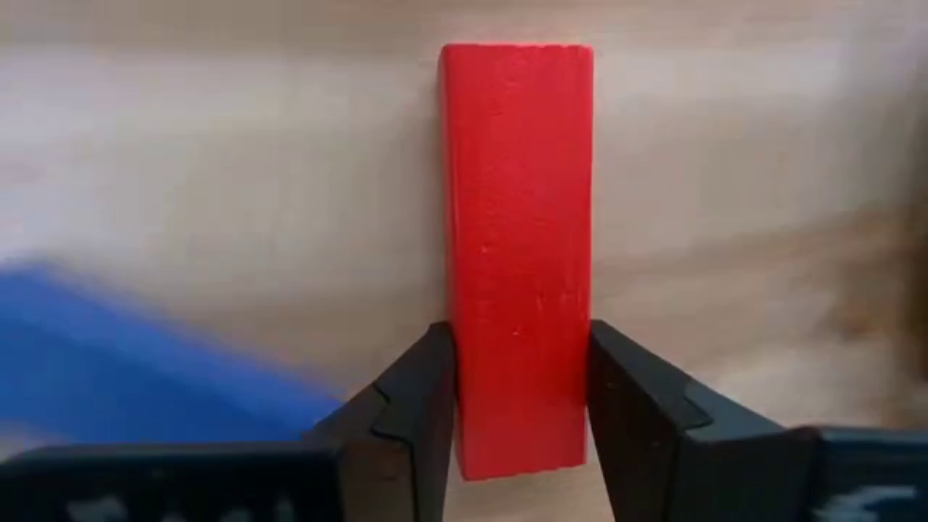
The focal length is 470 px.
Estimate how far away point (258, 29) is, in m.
0.094
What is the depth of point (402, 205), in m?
0.106
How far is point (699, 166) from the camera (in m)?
0.116
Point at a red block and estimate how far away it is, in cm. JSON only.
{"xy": [516, 87], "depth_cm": 8.7}
